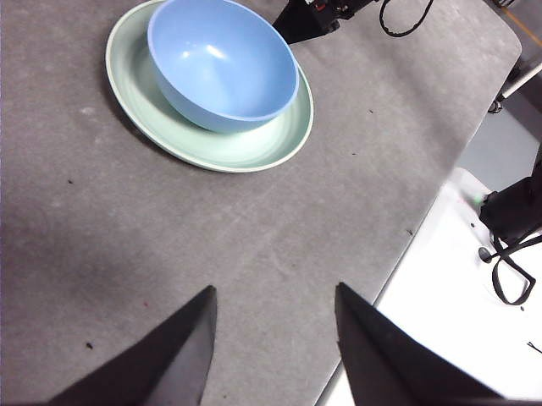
Prompt: What distance is point 480,287 from the camera at? Reply in plain English.
Response: The depth of point 480,287 is 43.2 centimetres.

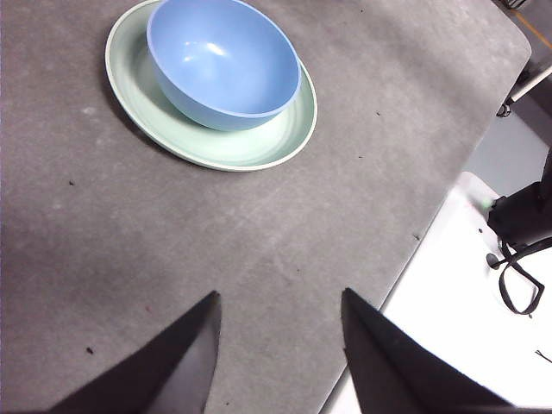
Prompt: What distance is the bowl at 225,60 from the camera at? Reply in plain English.
Response: The depth of the bowl at 225,60 is 40.3 centimetres.

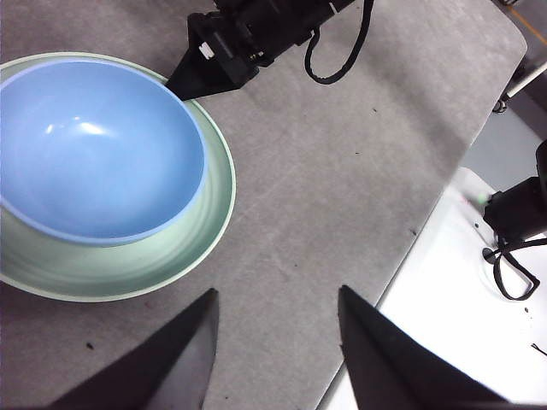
Prompt: What distance is the blue bowl at 95,149 from the camera at? Reply in plain English.
Response: The depth of the blue bowl at 95,149 is 29.0 centimetres.

